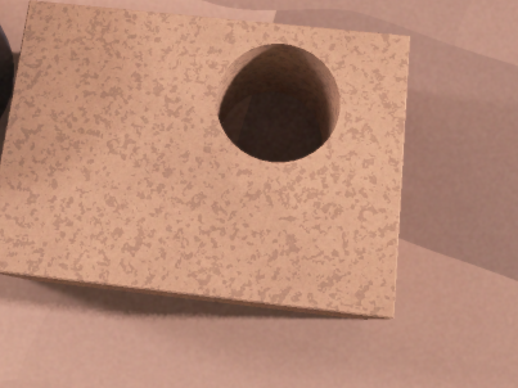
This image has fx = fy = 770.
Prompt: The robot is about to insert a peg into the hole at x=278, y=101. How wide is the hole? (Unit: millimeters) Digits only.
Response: 40

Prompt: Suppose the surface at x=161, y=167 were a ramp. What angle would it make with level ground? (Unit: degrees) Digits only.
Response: 0

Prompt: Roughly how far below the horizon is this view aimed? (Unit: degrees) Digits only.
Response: 80

